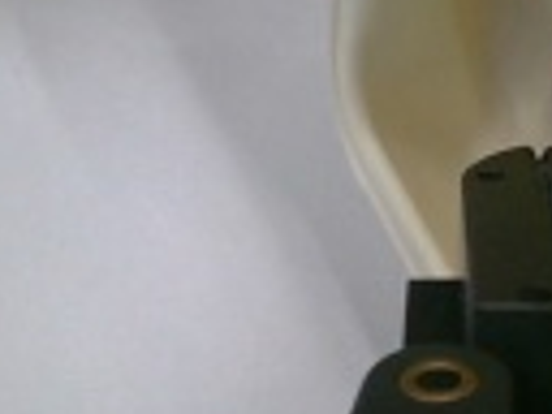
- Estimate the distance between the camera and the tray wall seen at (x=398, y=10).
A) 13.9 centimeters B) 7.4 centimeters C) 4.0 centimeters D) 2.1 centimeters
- A
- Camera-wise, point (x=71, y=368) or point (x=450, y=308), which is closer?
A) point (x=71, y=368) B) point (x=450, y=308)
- B
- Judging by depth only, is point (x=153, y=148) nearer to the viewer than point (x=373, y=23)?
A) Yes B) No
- B
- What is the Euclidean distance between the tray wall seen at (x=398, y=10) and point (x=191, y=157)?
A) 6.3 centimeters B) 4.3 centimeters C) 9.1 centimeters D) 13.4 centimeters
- A
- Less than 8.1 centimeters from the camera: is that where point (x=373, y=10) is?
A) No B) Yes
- A
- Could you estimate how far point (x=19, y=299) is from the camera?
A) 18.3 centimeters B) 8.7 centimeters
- A
